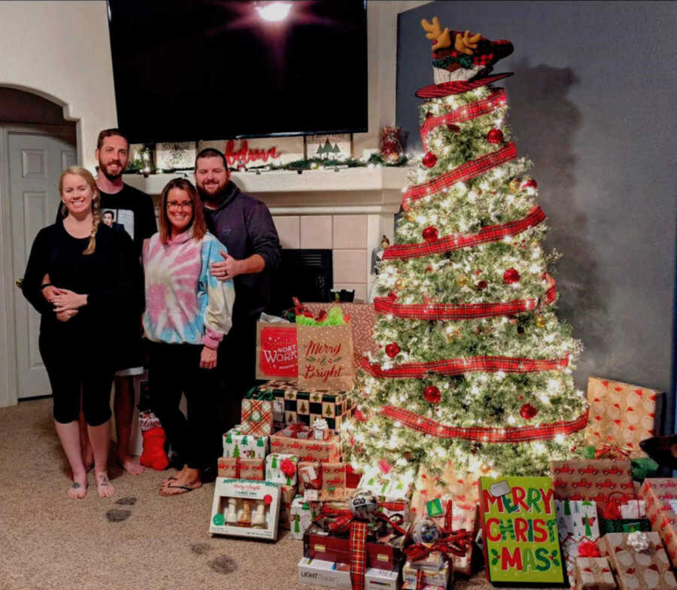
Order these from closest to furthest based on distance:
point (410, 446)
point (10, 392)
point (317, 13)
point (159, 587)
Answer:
1. point (159, 587)
2. point (410, 446)
3. point (317, 13)
4. point (10, 392)

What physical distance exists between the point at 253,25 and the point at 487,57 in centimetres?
173

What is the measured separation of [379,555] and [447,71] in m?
1.92

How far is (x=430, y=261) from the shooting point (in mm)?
2861

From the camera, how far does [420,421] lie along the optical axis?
2.79 m

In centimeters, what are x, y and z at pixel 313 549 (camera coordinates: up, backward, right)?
(-90, -246, -9)

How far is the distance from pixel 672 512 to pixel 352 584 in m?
1.13

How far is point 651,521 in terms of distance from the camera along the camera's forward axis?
2.51 metres

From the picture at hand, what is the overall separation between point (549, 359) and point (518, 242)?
1.57 ft

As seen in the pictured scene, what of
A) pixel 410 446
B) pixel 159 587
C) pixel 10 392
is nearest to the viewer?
pixel 159 587

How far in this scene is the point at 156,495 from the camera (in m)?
3.20

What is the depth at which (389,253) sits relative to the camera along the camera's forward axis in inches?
115

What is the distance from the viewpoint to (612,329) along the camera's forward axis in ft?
11.4

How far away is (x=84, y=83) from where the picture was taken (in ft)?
15.0

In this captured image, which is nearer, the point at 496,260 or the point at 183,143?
the point at 496,260

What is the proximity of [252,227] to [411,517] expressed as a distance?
1.61 m

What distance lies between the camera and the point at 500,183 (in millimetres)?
2830

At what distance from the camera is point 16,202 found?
15.9 ft

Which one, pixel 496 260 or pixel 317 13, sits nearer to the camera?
pixel 496 260

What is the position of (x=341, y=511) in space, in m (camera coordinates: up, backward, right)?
(-0.78, -2.53, 0.01)

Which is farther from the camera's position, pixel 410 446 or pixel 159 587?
pixel 410 446

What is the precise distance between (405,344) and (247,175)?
1.78m

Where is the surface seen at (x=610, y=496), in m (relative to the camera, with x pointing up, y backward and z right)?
(-0.76, -2.64, 1.03)
